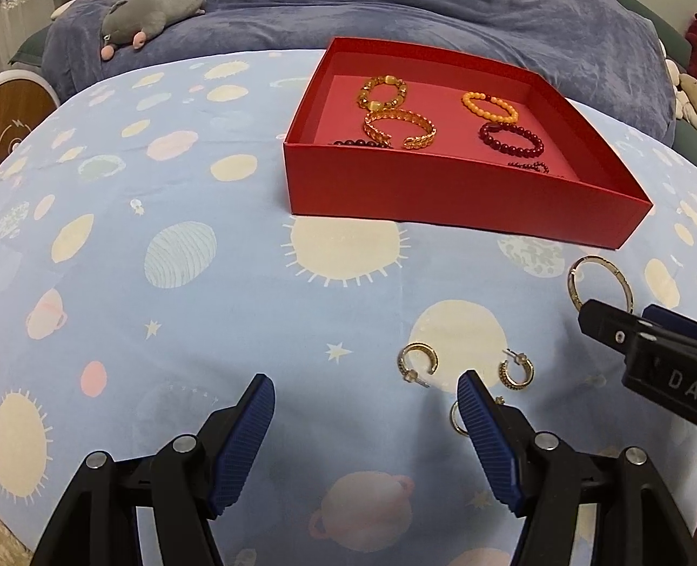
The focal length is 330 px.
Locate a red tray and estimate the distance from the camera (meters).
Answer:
(450, 197), 0.173 meters

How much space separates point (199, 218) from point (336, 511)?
176 mm

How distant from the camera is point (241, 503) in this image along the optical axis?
4.14 inches

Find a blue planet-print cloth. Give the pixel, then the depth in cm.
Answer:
(174, 262), 17.0 cm

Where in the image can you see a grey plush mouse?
[153,11]

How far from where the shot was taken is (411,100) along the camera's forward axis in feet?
0.961

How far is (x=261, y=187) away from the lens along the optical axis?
0.206 metres

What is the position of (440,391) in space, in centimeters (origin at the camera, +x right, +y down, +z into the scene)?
(4.0, 4.7, 13.6)

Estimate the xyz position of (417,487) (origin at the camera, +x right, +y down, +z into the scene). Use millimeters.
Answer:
(27, 81, 112)

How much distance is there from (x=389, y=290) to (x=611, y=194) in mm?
151

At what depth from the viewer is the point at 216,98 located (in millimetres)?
292

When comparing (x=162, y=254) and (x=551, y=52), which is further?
(x=551, y=52)

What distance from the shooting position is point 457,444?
0.123m

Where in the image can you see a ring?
[458, 418]

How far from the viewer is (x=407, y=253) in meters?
0.179

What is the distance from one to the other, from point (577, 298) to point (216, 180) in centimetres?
24.7

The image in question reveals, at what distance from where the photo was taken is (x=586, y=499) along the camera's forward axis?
0.178 ft

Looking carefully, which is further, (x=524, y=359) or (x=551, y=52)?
(x=551, y=52)

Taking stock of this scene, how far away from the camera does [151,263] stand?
6.64 inches

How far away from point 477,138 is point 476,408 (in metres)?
0.246

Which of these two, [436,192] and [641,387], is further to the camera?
[436,192]
